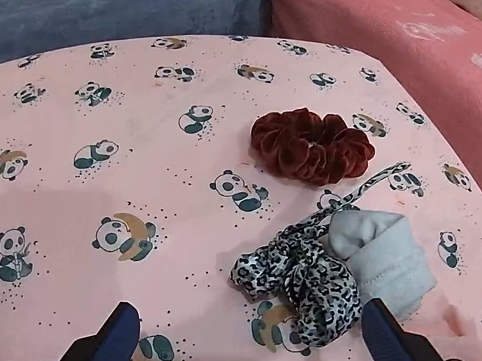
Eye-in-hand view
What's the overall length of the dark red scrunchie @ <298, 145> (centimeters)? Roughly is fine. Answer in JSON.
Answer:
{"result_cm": 8}
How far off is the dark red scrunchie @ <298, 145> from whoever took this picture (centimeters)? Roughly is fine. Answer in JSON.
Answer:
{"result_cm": 20}
